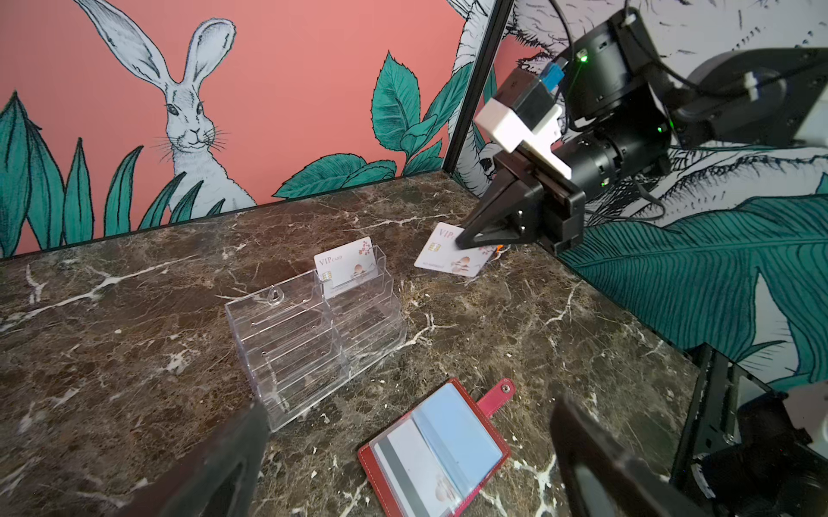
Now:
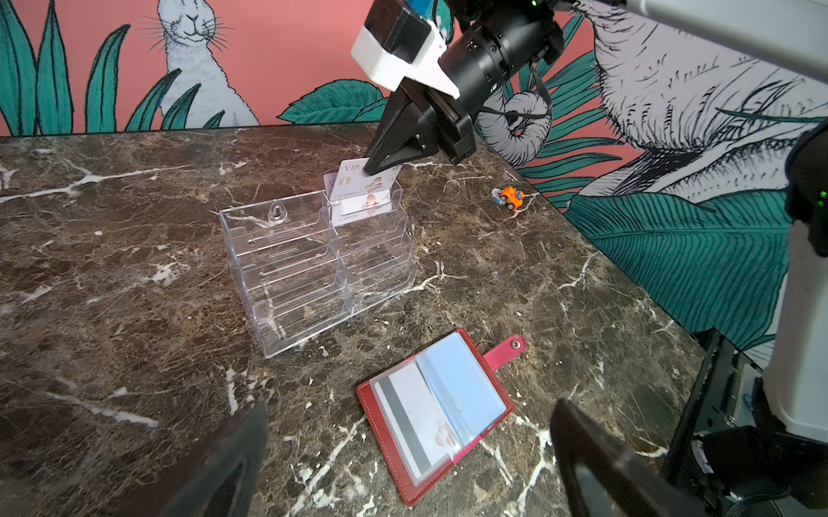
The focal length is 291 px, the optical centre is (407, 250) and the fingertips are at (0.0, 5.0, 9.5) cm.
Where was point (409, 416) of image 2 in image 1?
[409, 474]
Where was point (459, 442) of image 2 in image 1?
[459, 495]
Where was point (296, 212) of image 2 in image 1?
[292, 291]
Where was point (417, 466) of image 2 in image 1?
out of view
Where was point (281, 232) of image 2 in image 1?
[280, 312]
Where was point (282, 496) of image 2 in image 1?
out of view
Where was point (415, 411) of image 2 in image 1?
[414, 468]
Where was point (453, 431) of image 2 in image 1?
[452, 484]
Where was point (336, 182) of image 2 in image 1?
[325, 260]
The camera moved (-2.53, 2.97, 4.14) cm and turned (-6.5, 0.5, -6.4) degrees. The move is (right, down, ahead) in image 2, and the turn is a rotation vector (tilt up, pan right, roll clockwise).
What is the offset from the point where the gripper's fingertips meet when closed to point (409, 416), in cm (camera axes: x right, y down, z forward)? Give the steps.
Match in image 1: (409, 474)
Lens distortion: small, but non-square pixels can throw off triangulation
Depth by eye: about 29.2 cm
Right of the camera: about 0.2 cm
Down from the camera: about 15.7 cm
Offset = (right, down, depth) - fingertips = (0.2, 15.7, 29.2) - (0.0, 5.0, 9.5) = (0.2, 10.7, 19.7) cm
Between the fingers? no
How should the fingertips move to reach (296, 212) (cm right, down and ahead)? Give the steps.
Match in image 1: (292, 291)
Lens distortion: small, but non-square pixels can throw off triangulation
Depth by eye: about 30.6 cm
Right of the camera: about -11.6 cm
Down from the camera: about -3.8 cm
Offset = (right, down, depth) - fingertips = (-11.6, -3.8, 30.6) - (0.0, 5.0, 9.5) = (-11.6, -8.8, 21.1) cm
Between the fingers? no
